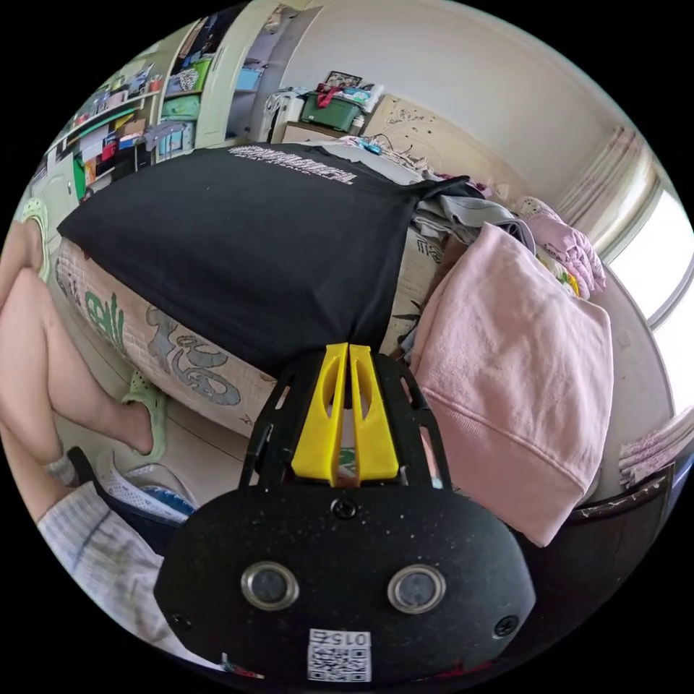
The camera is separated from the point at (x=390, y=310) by 21 cm.
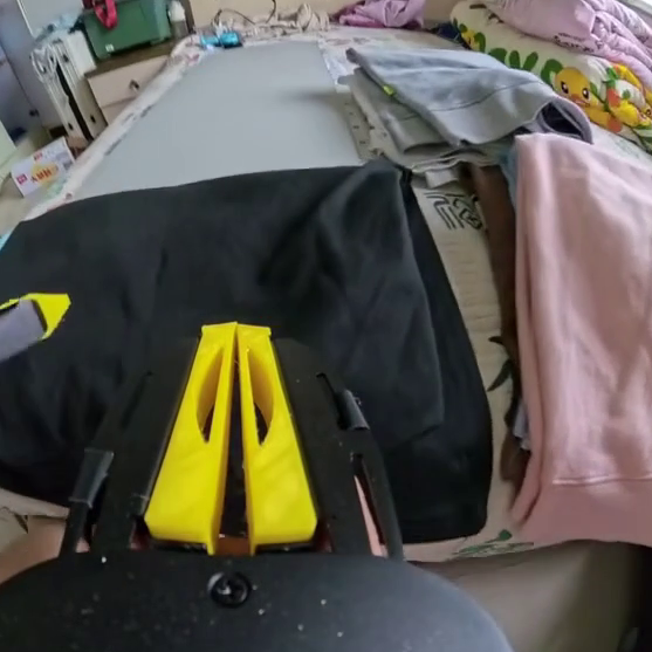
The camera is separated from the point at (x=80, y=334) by 25 cm.
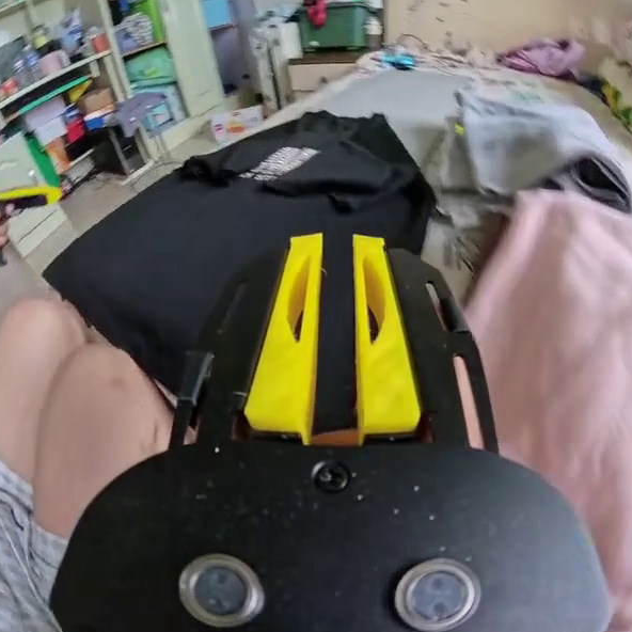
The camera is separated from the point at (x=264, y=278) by 10 cm.
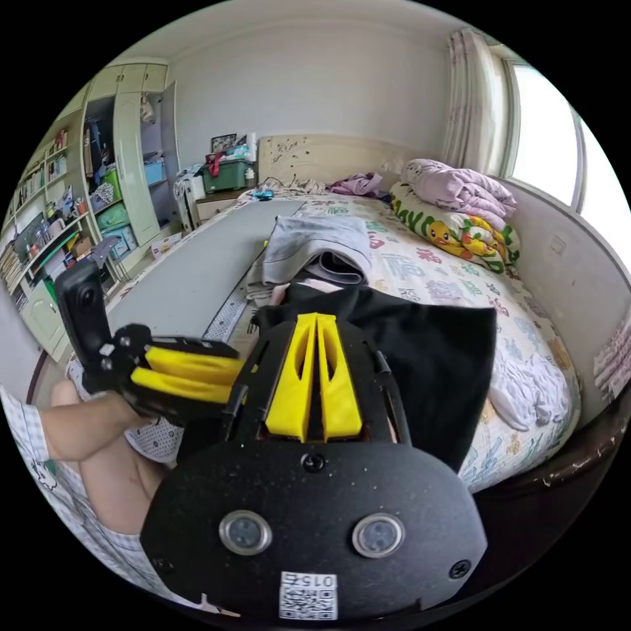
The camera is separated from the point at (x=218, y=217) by 108 cm.
